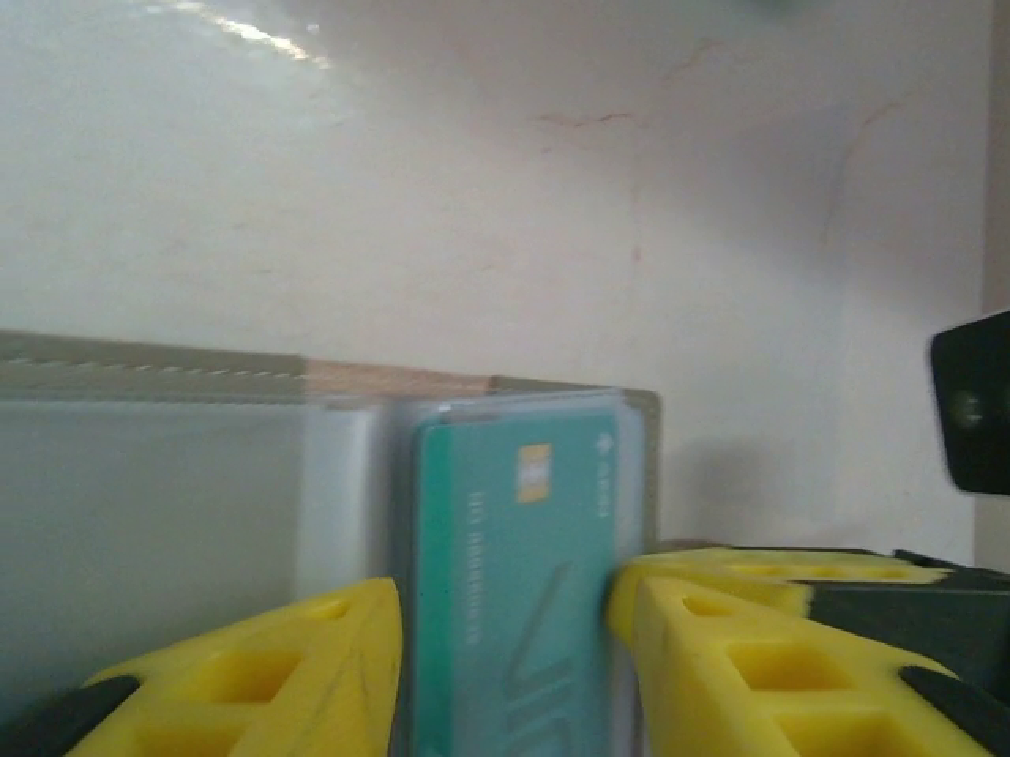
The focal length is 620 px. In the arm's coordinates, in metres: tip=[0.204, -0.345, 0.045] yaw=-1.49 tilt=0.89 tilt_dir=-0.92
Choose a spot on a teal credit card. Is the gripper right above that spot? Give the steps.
Teal credit card: at (516, 492)
Where the gripper would land: (428, 576)
Offset right in the picture ~ 0.022 m
Offset up in the picture ~ 0.012 m
Picture right, in the arm's axes = (cos(yaw), sin(yaw)) = (cos(-1.49), sin(-1.49)) = (0.081, -0.997)
Picture up, in the arm's axes = (-sin(yaw), cos(yaw)) = (0.997, 0.081)
Move = offset right * picture right + offset up * picture up = 0.022 * (0.081, -0.997) + 0.012 * (0.997, 0.081) = (0.014, -0.021) m
Goal = tip + move = (0.204, -0.345) + (0.014, -0.021) = (0.218, -0.366) m
Distance to move = sqrt(0.014**2 + (-0.021)**2) = 0.025 m
Lined up (within 0.02 m)? 0.025 >= 0.02, so no
